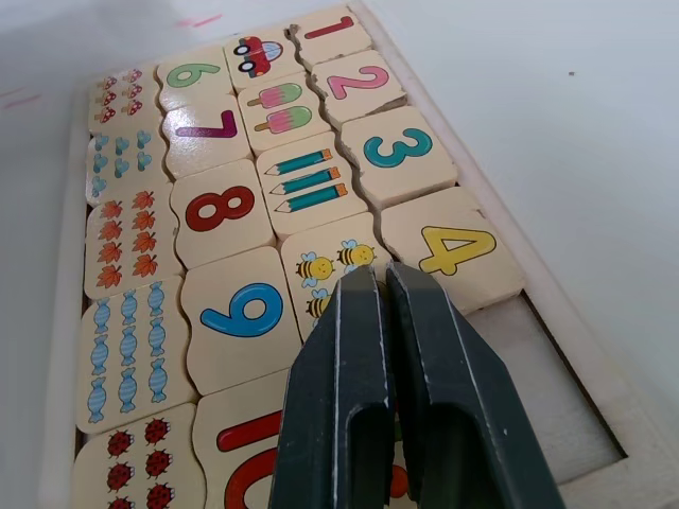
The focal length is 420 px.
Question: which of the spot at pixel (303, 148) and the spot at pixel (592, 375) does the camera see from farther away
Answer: the spot at pixel (303, 148)

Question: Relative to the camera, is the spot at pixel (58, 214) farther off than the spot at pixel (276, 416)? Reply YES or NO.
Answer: YES

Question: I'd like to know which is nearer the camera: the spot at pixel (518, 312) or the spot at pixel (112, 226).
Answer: the spot at pixel (518, 312)

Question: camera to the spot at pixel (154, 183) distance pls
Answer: 13.5 centimeters

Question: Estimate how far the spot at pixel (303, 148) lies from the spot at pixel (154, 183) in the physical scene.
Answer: 5.0 centimeters

